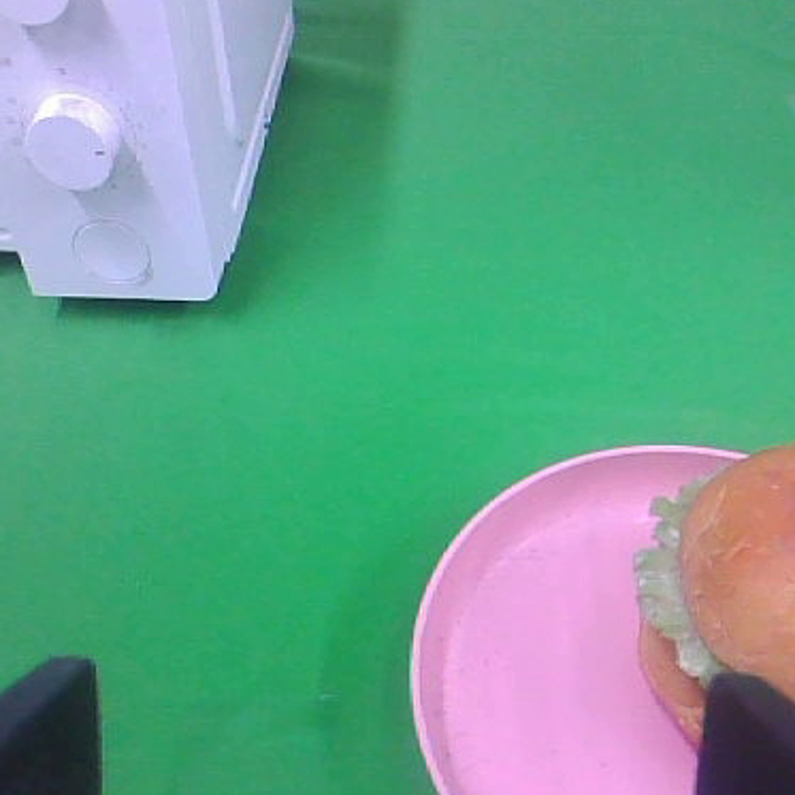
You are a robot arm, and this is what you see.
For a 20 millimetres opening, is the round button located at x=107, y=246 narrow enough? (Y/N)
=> N.
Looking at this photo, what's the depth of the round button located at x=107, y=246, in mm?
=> Approximately 497 millimetres.
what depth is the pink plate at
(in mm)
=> Approximately 362 millimetres.
